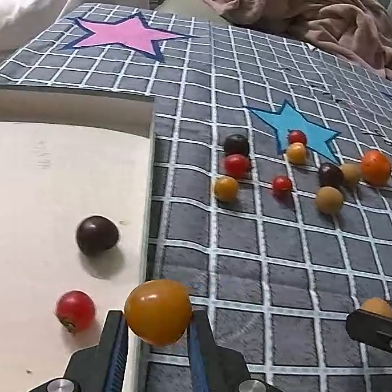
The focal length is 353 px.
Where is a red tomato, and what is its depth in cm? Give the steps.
Pixel: (76, 311)
Endpoints: (62, 294), (90, 328)
Span in the image = √((90 - 62)² + (328 - 294)²) = 44 px
Real span ≈ 2.4 cm
Depth = focal length × real span / span in the image = 353 × 2.4 / 44 = 19.3 cm
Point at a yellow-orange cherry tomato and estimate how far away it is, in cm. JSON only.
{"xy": [157, 319], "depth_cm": 11.1}
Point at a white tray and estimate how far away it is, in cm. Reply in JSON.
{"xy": [40, 92], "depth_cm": 31.5}
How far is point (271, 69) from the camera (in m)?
0.501
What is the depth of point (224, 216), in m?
0.278
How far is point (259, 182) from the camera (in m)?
0.312
